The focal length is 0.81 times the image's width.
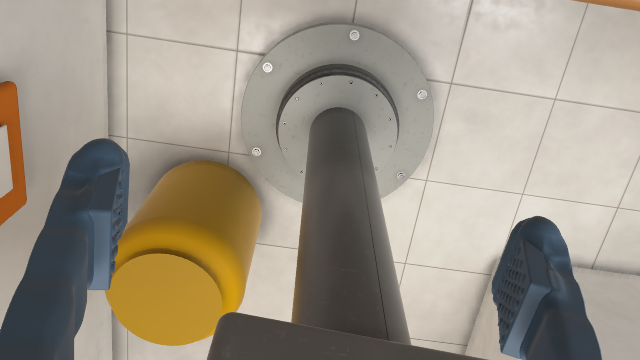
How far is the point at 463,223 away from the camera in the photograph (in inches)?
64.42

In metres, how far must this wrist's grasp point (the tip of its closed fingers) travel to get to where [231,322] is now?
0.342

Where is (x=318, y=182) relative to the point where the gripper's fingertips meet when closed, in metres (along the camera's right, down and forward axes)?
(-0.003, -0.009, 0.773)

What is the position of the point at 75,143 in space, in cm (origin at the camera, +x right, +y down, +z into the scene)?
(-61.1, -9.1, 130.4)

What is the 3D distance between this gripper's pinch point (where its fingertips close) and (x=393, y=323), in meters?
0.457

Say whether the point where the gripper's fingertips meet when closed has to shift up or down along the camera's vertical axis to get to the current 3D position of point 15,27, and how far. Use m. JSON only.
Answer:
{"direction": "up", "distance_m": 0.297}

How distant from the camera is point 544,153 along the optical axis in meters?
1.538

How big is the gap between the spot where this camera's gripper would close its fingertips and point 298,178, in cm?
135.5

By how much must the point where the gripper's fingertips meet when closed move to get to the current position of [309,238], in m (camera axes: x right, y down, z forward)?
(-0.016, 0.075, 0.610)

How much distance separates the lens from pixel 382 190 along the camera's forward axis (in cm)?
154.3

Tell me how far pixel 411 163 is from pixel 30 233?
0.982 metres

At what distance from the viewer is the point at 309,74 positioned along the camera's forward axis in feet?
4.443

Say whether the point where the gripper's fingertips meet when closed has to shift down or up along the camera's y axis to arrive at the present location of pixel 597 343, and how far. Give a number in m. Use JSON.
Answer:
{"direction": "down", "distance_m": 0.025}

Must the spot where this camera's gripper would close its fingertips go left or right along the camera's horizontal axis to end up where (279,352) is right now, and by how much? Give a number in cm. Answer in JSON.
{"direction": "left", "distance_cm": 3.6}

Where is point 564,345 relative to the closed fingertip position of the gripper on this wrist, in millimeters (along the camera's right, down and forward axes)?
(57, 25, -56)

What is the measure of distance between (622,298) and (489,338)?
0.404 metres

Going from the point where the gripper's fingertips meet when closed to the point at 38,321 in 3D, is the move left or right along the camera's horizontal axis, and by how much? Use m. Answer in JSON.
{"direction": "left", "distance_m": 0.052}

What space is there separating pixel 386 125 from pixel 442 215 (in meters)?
0.420

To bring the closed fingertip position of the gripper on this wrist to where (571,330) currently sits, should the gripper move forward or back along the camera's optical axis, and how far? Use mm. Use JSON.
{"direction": "back", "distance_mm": 51}

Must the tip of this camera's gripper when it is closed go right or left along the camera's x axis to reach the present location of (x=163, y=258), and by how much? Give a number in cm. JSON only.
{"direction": "left", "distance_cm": 34.6}
